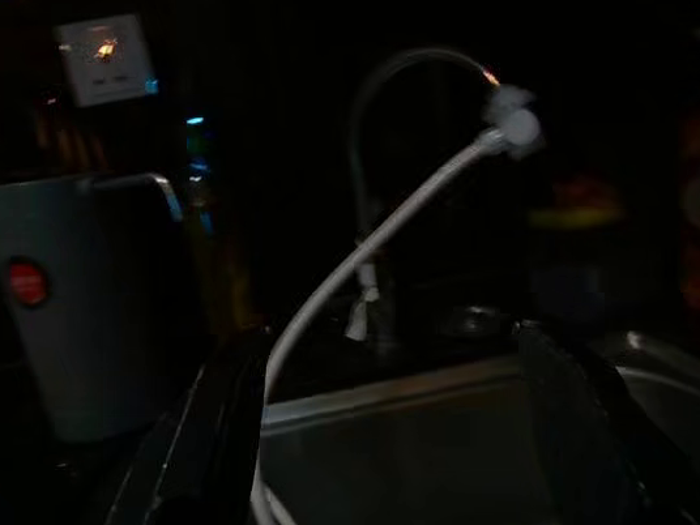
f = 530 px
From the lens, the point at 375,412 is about 50.8 cm away.
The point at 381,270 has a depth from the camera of 52.6 cm.
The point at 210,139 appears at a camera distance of 55.1 cm.
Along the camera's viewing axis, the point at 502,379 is 52.0 cm out.
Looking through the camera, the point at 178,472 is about 6.5 cm away.
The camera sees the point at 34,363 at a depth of 47.0 cm.
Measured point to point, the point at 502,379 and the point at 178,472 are 49.4 cm apart.
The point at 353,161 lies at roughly 52.2 cm from the camera.
